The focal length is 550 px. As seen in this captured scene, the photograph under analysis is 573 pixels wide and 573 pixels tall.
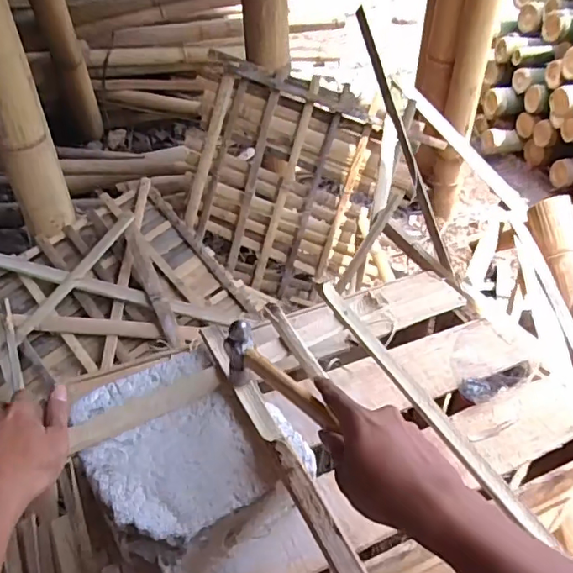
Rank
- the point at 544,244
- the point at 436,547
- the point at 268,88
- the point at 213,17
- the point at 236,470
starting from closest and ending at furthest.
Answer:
1. the point at 436,547
2. the point at 236,470
3. the point at 544,244
4. the point at 268,88
5. the point at 213,17

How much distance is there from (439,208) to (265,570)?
121.3 centimetres

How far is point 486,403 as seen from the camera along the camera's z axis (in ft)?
2.287

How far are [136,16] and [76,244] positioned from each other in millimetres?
856

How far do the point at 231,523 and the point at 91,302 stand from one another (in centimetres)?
71.1

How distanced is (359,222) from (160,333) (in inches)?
20.17

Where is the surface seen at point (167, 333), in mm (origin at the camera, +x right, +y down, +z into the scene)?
(-229, 92, 1060)

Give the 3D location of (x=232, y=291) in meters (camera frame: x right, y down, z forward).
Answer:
(-0.113, 0.010, 1.143)

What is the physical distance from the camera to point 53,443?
46.2 cm

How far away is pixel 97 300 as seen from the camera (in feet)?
3.614

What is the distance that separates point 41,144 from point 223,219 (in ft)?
1.412

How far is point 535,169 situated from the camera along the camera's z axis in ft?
6.107

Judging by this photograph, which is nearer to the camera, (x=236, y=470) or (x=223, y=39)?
(x=236, y=470)

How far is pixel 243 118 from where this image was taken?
1251mm

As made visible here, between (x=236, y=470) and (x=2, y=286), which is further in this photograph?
(x=2, y=286)

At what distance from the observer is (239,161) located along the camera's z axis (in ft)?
4.233

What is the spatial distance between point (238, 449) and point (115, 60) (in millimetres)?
1529

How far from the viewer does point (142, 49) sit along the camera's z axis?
172.4 cm

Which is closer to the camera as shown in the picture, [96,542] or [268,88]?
[96,542]

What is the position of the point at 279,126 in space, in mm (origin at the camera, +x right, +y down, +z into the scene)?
(-16, -360, 1235)

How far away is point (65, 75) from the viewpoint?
1534 millimetres

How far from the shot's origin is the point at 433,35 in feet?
4.387

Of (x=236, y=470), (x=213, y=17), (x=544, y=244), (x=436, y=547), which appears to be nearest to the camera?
(x=436, y=547)
